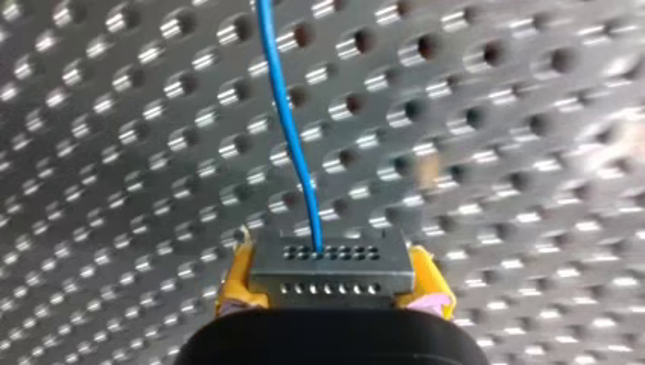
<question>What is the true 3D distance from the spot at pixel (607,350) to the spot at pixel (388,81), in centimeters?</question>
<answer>13.9</answer>
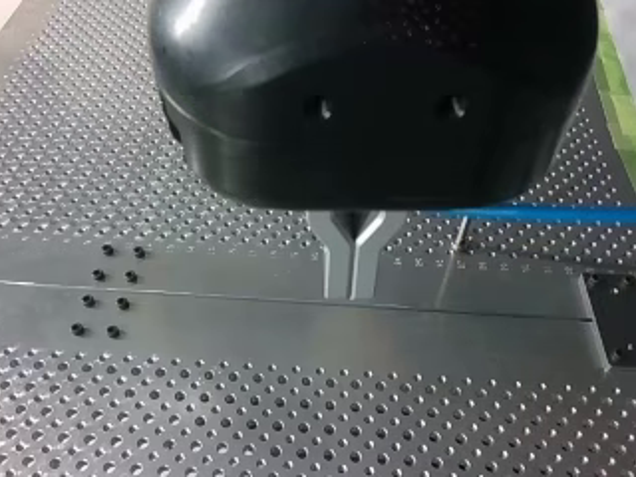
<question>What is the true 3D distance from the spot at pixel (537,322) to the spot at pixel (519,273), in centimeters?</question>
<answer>5.6</answer>
